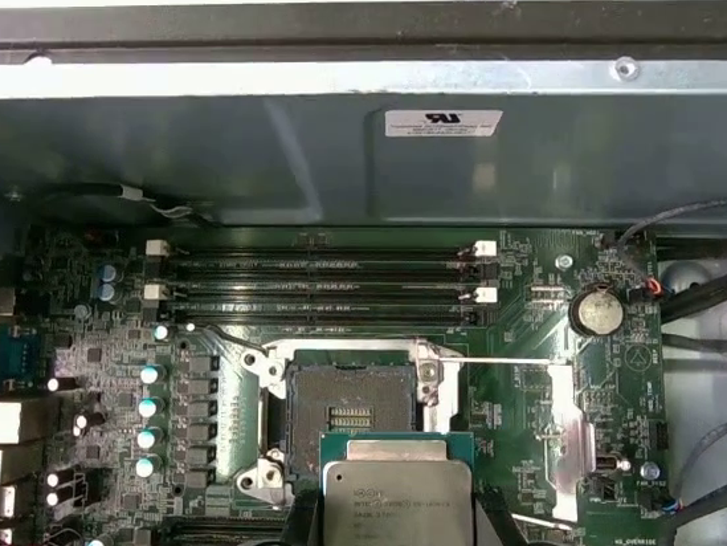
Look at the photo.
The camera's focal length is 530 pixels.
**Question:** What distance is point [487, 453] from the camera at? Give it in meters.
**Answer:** I'd say 0.235 m.

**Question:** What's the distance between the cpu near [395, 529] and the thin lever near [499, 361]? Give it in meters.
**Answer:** 0.113 m or so.

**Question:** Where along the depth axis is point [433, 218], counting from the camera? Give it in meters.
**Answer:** About 0.243 m.

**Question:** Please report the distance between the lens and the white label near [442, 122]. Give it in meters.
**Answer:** About 0.142 m from the camera.

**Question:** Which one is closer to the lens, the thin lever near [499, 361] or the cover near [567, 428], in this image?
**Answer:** Pretty sure it's the cover.

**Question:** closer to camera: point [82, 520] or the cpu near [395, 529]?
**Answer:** Pretty sure it's the cpu near [395, 529].

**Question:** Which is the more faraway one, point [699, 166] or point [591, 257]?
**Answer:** Point [591, 257], by depth.

